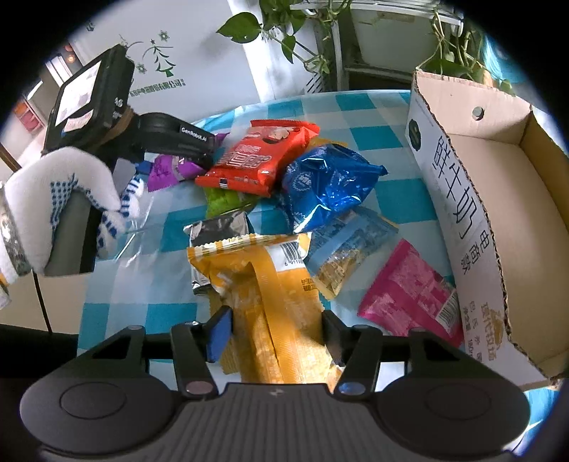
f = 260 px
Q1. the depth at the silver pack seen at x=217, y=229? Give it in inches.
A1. ~8.6in

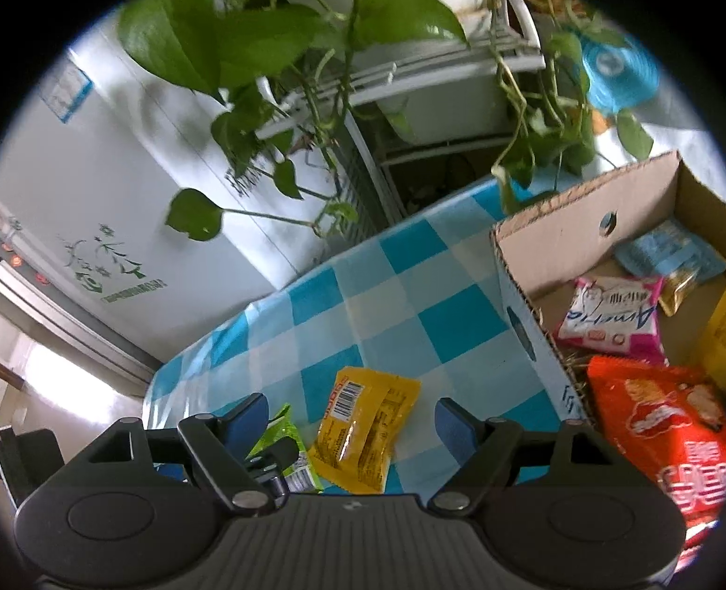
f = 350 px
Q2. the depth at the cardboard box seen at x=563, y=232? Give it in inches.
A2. ~7.6in

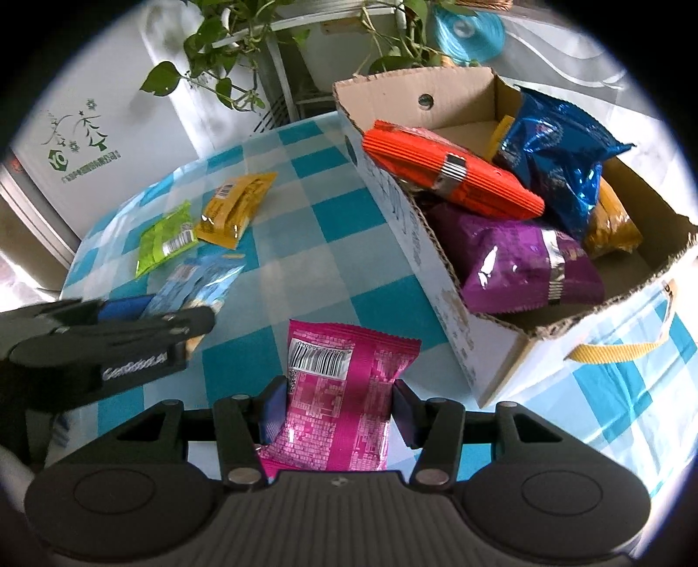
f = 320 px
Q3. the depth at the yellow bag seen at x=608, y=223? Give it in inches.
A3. ~6.0in

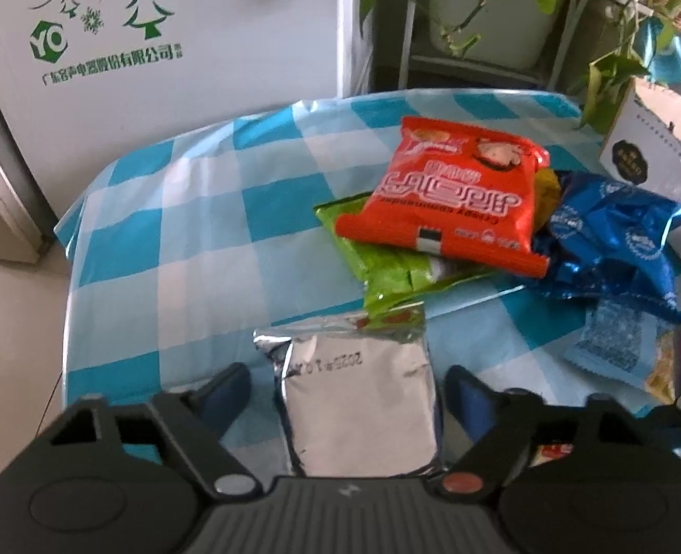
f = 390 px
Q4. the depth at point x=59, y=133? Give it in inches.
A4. ~15.6in

